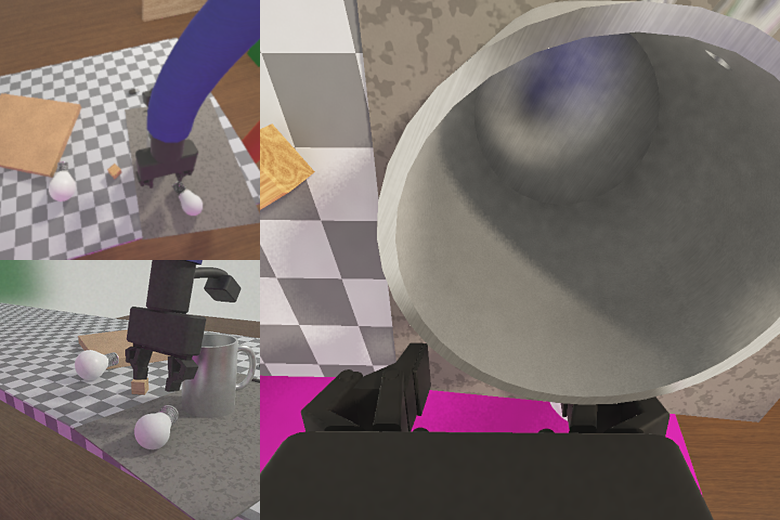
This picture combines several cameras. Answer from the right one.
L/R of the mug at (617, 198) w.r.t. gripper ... Right
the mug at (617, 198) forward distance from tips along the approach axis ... 2.5 centimetres
